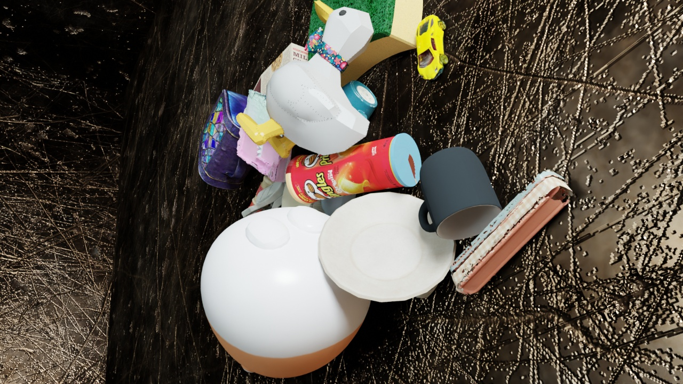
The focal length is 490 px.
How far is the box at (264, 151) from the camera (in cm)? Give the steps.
Edges: (249, 91), (284, 180)
True span ≈ 20.5 cm
Span in the image = √((284 − 249)² + (180 − 91)²) = 96 px
Distance = focal length × true span ÷ span in the image = 490 × 20.5 ÷ 96 = 104.6 cm
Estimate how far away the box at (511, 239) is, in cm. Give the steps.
Edges: (454, 284), (563, 177)
True span ≈ 18.1 cm
Span in the image = √((563 − 454)² + (284 − 177)²) = 153 px
Distance = focal length × true span ÷ span in the image = 490 × 18.1 ÷ 153 = 58.0 cm
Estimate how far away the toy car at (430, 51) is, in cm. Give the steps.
Edges: (429, 15), (433, 79)
True span ≈ 10.1 cm
Span in the image = √((433 − 429)² + (79 − 15)²) = 64 px
Distance = focal length × true span ÷ span in the image = 490 × 10.1 ÷ 64 = 77.3 cm
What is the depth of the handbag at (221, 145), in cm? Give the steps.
Edges: (225, 89), (225, 189)
True span ≈ 25.7 cm
Span in the image = 189 − 89 = 100 px
Distance = focal length × true span ÷ span in the image = 490 × 25.7 ÷ 100 = 125.9 cm
